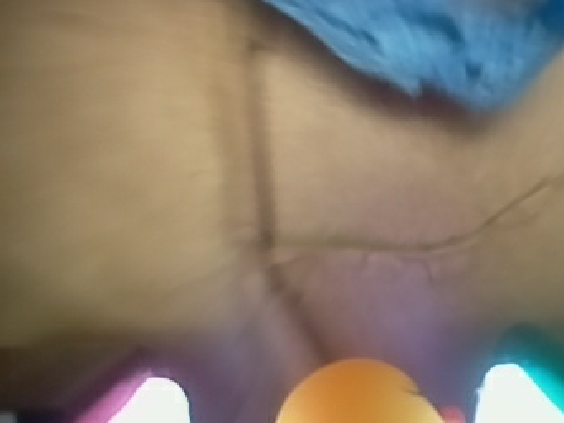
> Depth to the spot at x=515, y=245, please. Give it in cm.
9.2 cm.
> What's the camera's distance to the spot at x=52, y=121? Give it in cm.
10.1 cm.
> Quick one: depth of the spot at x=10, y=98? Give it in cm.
10.2 cm.
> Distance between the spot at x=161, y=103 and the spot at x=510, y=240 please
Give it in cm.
6.6 cm.
